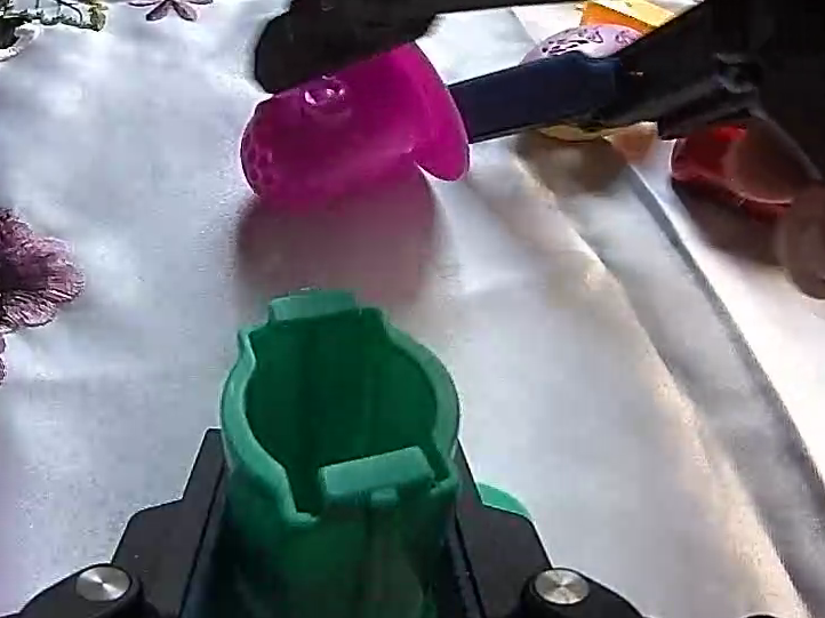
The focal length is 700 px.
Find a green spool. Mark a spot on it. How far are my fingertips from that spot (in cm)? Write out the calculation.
Where the fingertips would meet: pixel (328, 448), depth ≈ 13.1 cm
Green spool: pixel (335, 414), depth ≈ 10.2 cm
Forward = object depth − fingertip depth = 10.2 − 13.1 = -2.9 cm
Right of the fingertips ≈ 0.1 cm
Down from the fingertips ≈ -1.3 cm
Distance = √(forward² + right² + down²) = √((-2.9)² + 0.1² + (-1.3)²) = 3.2 cm
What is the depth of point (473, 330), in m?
0.16
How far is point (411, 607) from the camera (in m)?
0.10
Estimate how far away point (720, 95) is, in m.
0.15
